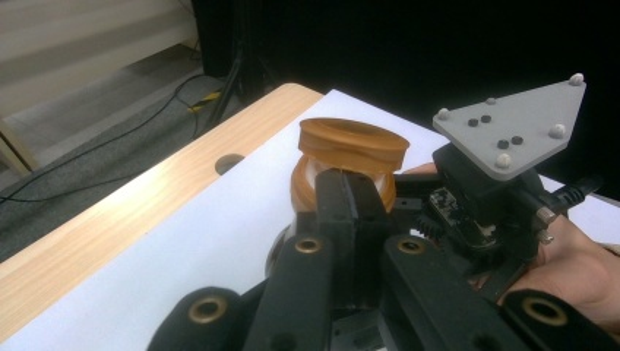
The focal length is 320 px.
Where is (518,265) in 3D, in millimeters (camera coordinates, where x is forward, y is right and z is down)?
(155, 104, 45)

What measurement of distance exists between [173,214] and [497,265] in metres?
0.34

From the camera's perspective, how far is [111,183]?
128.1 cm

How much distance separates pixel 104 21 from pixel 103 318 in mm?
1400

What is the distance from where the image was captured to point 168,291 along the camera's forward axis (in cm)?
31.3

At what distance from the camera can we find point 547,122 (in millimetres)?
146

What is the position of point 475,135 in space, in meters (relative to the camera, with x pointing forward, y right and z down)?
(0.150, 0.080, -0.019)

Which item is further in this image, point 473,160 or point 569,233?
point 569,233

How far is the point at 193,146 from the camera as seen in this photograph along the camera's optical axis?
0.49 m

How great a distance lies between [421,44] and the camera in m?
0.81

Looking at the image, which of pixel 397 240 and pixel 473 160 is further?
pixel 473 160

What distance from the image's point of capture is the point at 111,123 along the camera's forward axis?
1.53 metres

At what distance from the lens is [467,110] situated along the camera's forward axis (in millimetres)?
166

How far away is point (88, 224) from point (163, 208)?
85 mm

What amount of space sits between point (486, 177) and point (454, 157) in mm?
21

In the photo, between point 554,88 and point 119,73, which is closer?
point 554,88

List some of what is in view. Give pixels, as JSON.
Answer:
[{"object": "cap", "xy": [353, 144]}]

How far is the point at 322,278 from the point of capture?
61 millimetres
